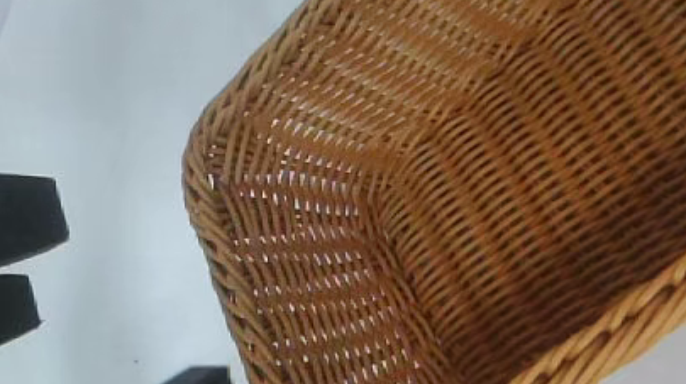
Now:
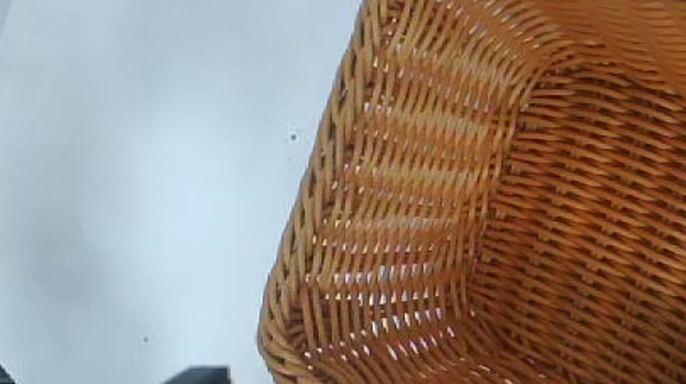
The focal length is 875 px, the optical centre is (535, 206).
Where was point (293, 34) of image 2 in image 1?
hidden
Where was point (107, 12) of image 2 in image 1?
[98, 36]
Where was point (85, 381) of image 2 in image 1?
out of view
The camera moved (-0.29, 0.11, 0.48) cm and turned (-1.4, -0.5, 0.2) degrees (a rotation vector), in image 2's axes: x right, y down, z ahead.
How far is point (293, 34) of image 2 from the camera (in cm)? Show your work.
Same point in image 1: hidden, so can't triangulate
Estimated depth ≈ 44.4 cm
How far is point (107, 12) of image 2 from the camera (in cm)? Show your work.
Same point in image 1: (98, 36)
Lens distortion: small
With the camera's turn undone = (98, 36) rotated by (1.4, 0.5, -0.2) degrees = (105, 16)
Shift in y = 16 - 12 = 4 px, too small to triangulate
Estimated depth ≈ 53.6 cm
